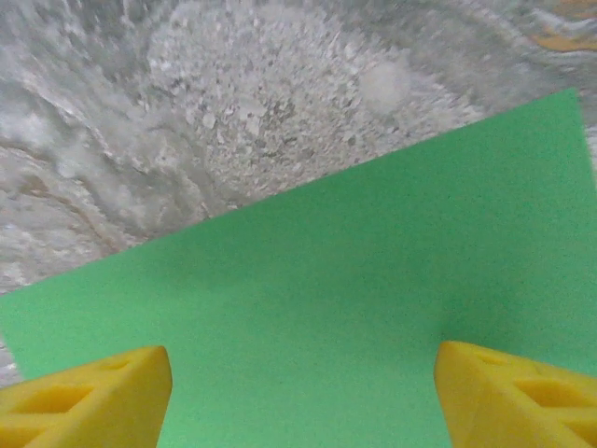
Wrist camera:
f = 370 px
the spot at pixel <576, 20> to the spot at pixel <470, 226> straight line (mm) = 50
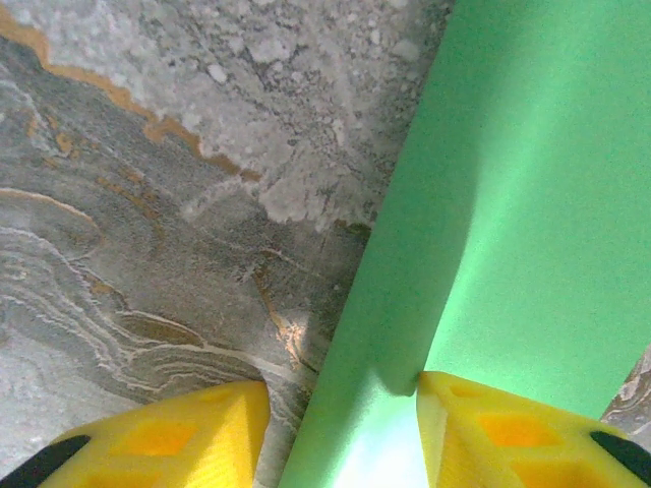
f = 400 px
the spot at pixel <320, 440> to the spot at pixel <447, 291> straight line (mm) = 47
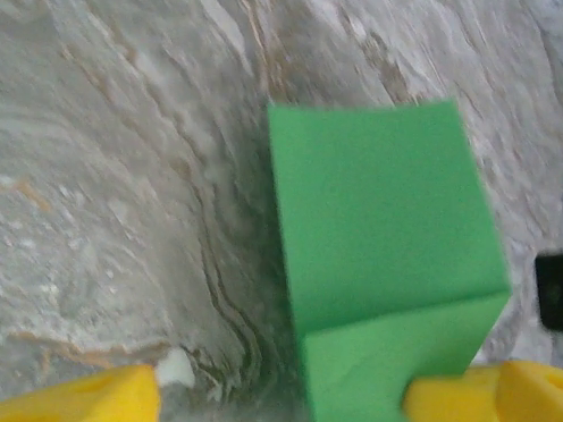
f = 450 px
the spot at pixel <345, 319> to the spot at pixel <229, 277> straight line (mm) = 72
